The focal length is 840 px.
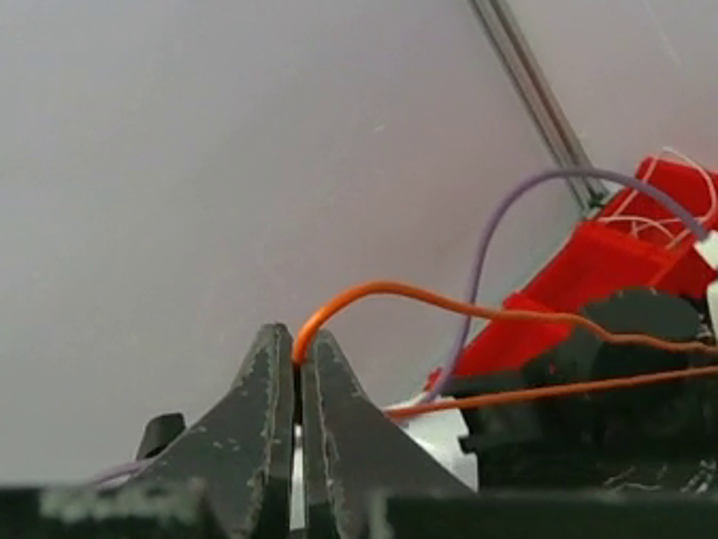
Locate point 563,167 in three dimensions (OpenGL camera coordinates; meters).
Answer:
(0.270, 0.136, -1.119)

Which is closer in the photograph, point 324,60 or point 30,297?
point 30,297

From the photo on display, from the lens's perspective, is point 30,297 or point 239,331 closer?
point 30,297

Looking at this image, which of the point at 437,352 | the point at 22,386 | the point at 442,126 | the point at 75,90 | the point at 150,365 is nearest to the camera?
the point at 75,90

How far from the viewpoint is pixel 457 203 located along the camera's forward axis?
106.5 centimetres

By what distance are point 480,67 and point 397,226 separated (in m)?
0.219

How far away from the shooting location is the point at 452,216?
3.503 ft

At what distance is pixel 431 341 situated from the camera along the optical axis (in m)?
1.114

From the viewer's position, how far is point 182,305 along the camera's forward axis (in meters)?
0.923

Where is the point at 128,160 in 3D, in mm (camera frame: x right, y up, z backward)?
(-237, 112, -841)

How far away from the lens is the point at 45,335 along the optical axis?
0.859 meters

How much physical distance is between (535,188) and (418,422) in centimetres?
65.0

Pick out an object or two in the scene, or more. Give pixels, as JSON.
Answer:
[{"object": "orange cable", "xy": [512, 314]}]

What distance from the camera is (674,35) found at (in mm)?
805

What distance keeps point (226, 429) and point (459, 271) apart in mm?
1016

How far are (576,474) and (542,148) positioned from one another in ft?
2.126

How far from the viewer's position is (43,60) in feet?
2.529

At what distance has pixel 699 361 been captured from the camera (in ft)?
1.713
